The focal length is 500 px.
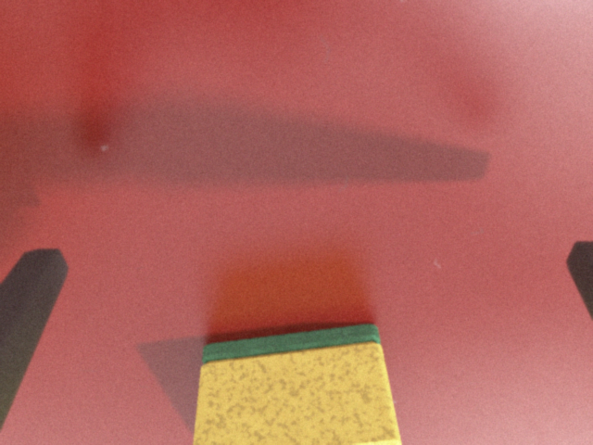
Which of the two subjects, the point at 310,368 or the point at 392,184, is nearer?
the point at 392,184

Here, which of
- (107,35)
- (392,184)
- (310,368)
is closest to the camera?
(107,35)

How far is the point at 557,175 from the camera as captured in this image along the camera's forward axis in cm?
12.0

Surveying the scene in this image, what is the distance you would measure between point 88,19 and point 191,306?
84 millimetres

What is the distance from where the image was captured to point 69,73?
9.6 cm

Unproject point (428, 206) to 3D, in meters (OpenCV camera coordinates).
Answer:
(0.033, -0.004, 0.125)

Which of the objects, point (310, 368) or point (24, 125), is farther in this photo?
point (310, 368)

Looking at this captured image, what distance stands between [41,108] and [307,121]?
55 millimetres

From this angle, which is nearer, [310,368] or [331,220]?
[331,220]

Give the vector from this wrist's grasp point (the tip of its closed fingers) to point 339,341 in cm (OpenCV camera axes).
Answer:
(1.0, 3.0, 5.3)

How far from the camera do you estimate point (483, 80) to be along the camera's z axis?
0.334 feet

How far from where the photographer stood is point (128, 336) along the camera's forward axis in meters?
0.155

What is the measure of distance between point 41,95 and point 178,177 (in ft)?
0.105

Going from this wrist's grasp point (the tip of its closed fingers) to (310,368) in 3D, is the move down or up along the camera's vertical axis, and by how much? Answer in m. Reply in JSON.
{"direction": "down", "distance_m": 0.037}

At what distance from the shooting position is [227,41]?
0.094 metres

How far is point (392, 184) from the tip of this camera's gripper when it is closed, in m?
0.031

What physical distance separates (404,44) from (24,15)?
70 mm

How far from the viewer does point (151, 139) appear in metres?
0.107

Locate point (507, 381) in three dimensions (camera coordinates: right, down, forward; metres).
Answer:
(0.079, 0.060, 0.187)

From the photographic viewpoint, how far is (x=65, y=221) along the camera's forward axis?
0.400 feet

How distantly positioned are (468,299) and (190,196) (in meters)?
0.090

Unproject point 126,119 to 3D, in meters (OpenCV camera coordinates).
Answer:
(-0.036, -0.022, 0.104)

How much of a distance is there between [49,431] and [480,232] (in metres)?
0.178

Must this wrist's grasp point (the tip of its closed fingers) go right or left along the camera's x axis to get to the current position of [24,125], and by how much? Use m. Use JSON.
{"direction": "left", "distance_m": 0.060}

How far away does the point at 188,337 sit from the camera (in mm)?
158

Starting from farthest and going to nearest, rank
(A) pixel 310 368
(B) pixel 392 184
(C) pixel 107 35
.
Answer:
(A) pixel 310 368 → (B) pixel 392 184 → (C) pixel 107 35

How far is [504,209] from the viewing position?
0.127 metres
